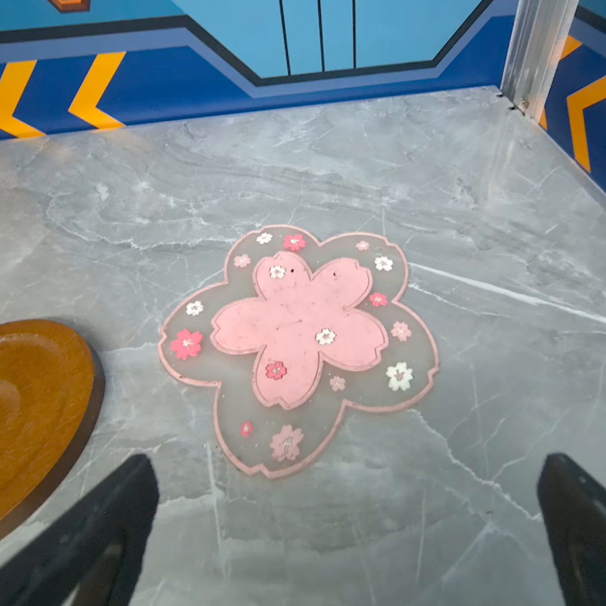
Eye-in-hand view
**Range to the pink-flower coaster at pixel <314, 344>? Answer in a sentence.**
I'd estimate 22.1 cm.

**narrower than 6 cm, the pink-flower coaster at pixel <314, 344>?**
No.

